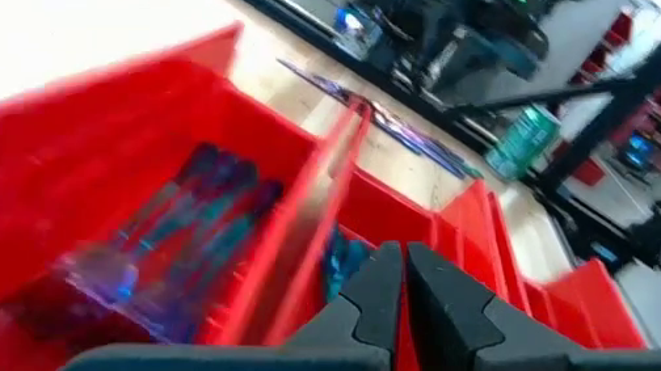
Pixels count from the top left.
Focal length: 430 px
Need the farther of the point at x=244, y=147 and the point at x=660, y=20 from the camera. Return JSON. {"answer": "point at x=660, y=20"}
what depth is the point at x=514, y=108 at
Report lengths in centimetres. Return JSON. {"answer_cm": 70.0}
If I'm looking through this camera, how far away is the point at x=618, y=178 (centimetres)? Return JSON. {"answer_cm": 500.5}
Measure how much further back the point at x=656, y=320 is relative to the point at x=67, y=285. Report lengths in centimetres. Return JSON. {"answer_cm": 257.1}
